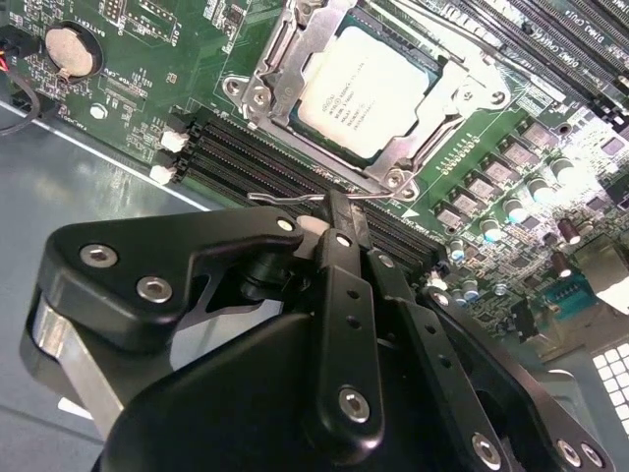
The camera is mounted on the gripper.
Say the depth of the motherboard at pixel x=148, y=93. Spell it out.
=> eighteen centimetres
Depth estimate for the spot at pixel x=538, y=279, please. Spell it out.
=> twenty-one centimetres
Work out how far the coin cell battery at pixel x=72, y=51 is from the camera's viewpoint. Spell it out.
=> sixteen centimetres
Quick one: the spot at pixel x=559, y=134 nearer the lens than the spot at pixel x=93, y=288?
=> no
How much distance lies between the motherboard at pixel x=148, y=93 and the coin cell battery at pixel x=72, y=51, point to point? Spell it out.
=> three centimetres
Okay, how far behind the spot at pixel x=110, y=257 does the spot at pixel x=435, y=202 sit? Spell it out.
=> twelve centimetres
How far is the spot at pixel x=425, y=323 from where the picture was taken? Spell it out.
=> ten centimetres
